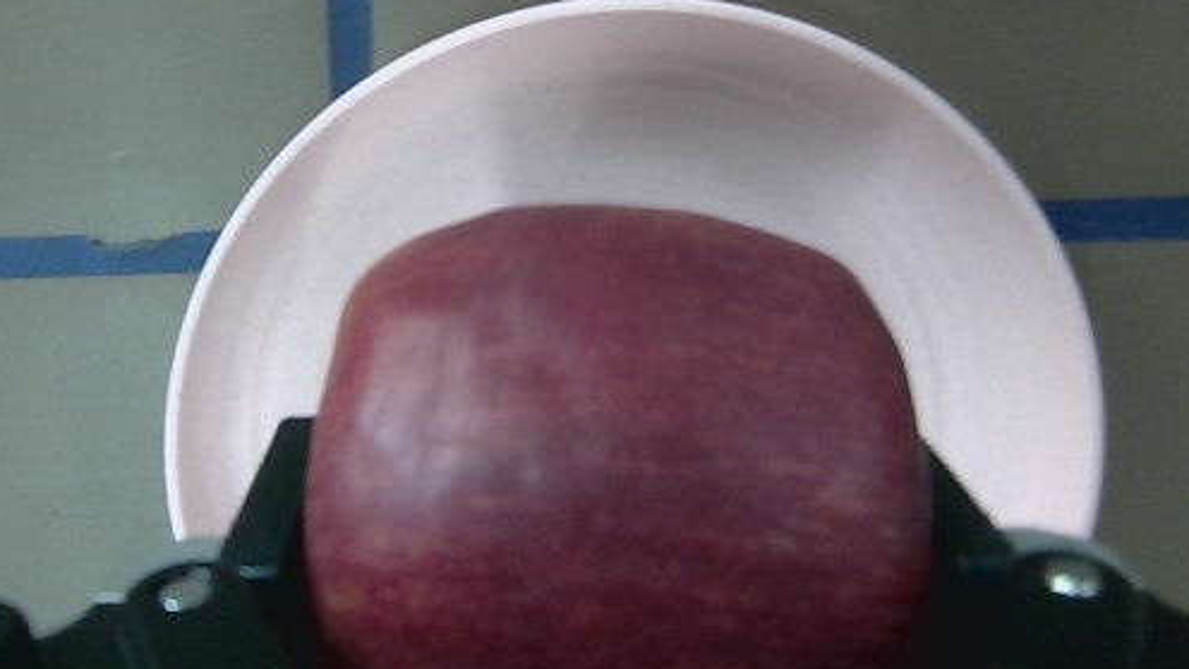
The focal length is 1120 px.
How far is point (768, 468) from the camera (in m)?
0.113
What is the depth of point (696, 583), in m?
0.109
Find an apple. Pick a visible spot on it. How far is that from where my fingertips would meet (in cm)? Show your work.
Where the fingertips would meet: pixel (589, 470), depth: about 15.9 cm
Apple: pixel (619, 502), depth: about 11.0 cm
Forward = object depth - fingertip depth = 11.0 - 15.9 = -4.9 cm
Right of the fingertips: about -0.1 cm
Down from the fingertips: about -0.9 cm
Total distance = sqrt(forward^2 + right^2 + down^2) = sqrt((-4.9)^2 + (-0.1)^2 + (-0.9)^2) = 5.0 cm
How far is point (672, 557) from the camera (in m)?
0.110
